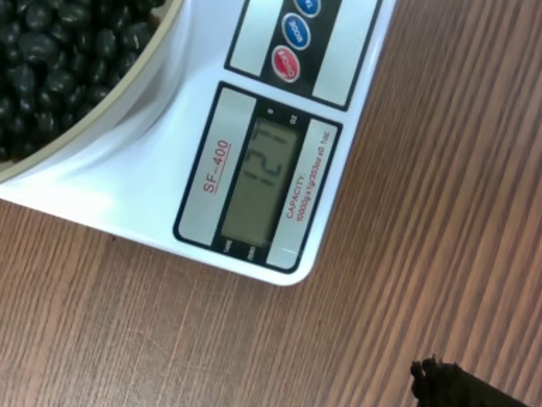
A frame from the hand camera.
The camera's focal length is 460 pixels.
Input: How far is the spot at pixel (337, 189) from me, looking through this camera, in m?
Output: 0.214
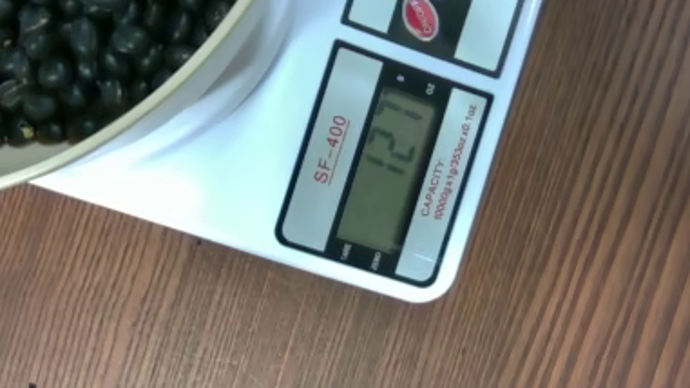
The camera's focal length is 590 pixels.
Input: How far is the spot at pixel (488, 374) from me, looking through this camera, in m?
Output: 0.210
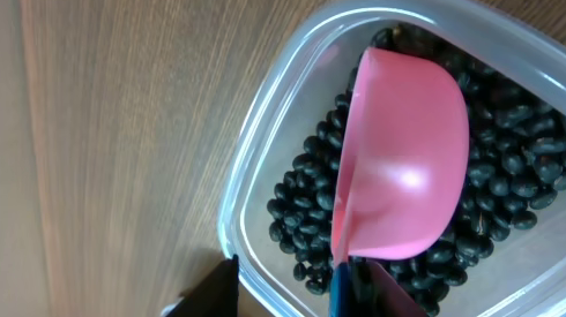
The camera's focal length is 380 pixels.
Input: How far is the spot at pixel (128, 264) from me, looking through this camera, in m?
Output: 0.455
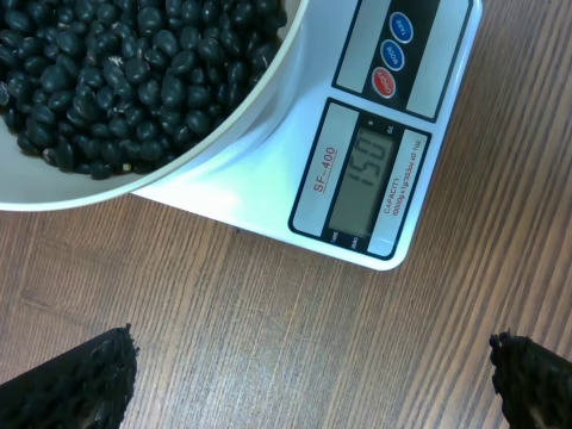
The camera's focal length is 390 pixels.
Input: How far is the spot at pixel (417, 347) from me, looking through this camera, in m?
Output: 0.203
